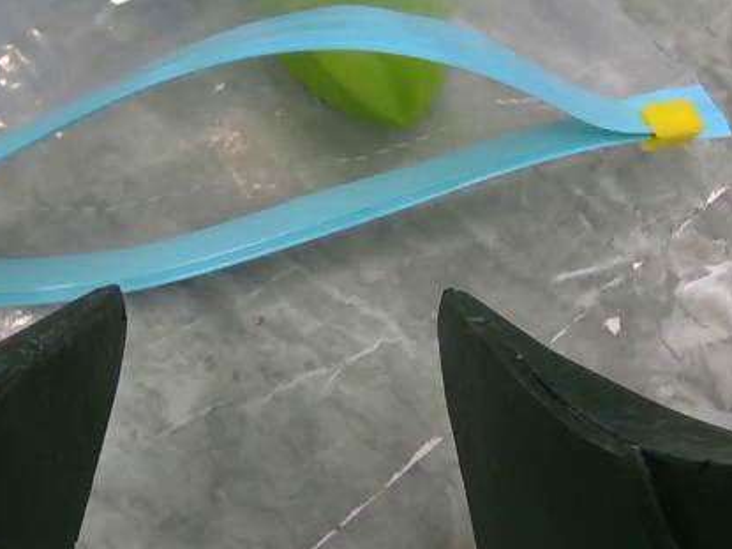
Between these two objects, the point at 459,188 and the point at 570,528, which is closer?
the point at 570,528

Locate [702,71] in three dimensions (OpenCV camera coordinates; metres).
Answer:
(0.113, -0.068, 0.237)

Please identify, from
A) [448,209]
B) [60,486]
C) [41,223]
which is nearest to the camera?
[60,486]

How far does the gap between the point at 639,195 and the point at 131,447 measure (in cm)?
17.5

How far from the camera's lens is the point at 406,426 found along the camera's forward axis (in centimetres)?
21.1

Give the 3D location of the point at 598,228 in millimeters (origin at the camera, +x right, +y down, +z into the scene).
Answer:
(73, -15, 226)

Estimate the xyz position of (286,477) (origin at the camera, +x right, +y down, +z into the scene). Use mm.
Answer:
(-23, 58, 204)

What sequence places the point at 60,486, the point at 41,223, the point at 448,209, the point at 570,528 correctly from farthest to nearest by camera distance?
1. the point at 448,209
2. the point at 41,223
3. the point at 60,486
4. the point at 570,528

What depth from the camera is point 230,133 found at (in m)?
0.21

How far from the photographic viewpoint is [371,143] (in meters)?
0.22

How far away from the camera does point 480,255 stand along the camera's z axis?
8.63 inches

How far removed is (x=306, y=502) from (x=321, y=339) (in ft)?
0.15

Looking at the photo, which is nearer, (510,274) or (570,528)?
(570,528)

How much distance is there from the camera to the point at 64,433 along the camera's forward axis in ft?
0.36

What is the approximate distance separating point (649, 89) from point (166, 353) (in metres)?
0.18

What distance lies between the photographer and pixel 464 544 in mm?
211

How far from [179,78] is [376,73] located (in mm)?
64

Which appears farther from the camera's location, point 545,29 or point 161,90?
point 545,29

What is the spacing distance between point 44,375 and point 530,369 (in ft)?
0.23

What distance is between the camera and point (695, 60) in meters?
0.24

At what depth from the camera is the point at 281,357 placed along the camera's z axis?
0.677 ft

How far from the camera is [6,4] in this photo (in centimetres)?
20.1

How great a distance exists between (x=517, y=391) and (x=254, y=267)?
0.12 meters
